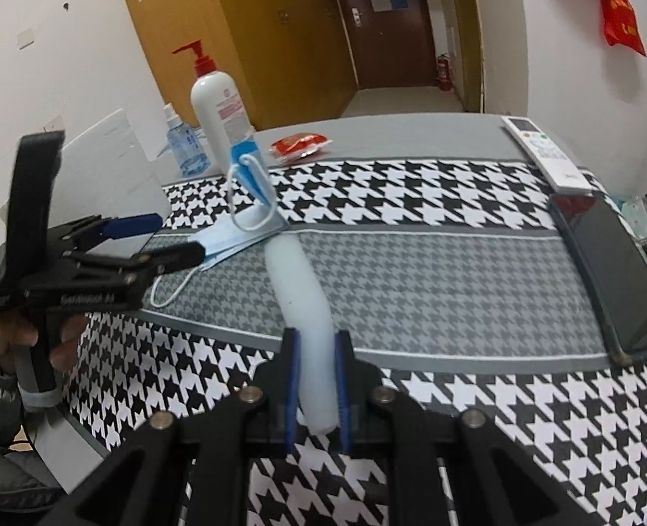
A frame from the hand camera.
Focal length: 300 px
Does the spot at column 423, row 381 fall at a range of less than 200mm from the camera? yes
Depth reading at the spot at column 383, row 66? 2993mm
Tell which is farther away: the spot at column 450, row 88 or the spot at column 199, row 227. the spot at column 450, row 88
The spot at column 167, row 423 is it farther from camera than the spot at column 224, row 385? no
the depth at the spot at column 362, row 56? 2962mm
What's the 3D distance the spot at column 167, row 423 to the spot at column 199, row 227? 277mm
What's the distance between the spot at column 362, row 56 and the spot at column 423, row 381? 3867mm
